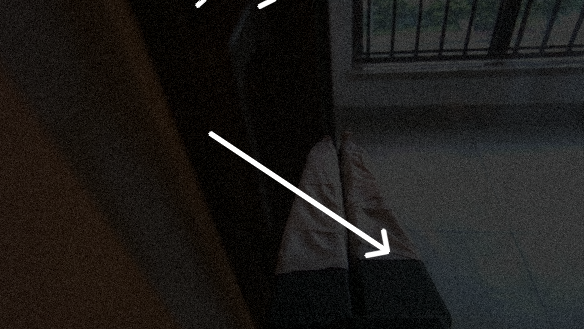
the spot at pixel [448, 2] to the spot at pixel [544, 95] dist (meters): 0.64
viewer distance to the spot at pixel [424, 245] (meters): 1.30
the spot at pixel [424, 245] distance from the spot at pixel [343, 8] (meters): 1.08
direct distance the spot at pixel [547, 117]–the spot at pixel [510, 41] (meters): 0.42
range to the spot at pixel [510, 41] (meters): 1.62
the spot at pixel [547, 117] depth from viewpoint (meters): 1.64
